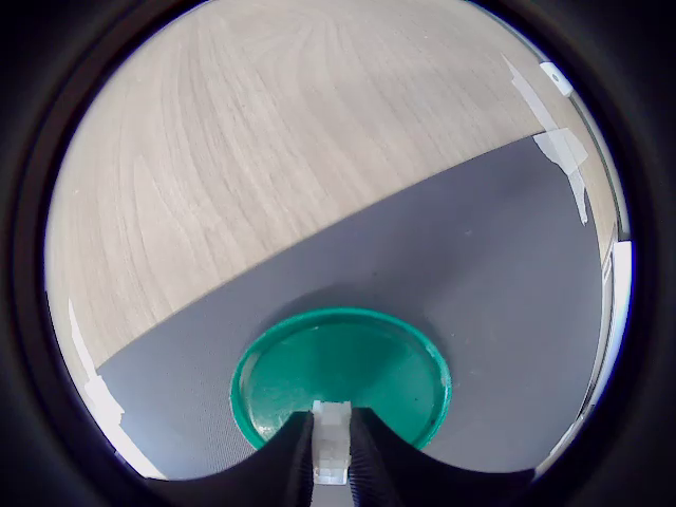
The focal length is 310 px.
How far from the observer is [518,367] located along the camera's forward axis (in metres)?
0.110

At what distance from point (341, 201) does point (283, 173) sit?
0.023 metres

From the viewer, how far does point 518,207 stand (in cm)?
10.8

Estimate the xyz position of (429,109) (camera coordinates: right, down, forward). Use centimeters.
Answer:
(3.8, -6.5, 10.5)

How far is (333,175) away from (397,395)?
85 millimetres

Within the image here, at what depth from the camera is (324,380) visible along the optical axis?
0.101m

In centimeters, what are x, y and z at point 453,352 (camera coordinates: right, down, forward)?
(4.5, 3.6, 10.7)

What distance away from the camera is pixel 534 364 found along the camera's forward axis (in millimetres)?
112

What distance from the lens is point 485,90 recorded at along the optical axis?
10.7cm

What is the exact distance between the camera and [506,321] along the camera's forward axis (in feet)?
0.356

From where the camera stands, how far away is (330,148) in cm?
10.2

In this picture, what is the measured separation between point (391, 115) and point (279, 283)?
77 millimetres

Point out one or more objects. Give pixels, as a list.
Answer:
- white terminal [333,442]

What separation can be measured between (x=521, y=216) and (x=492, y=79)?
8.6 cm

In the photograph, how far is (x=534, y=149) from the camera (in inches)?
4.32
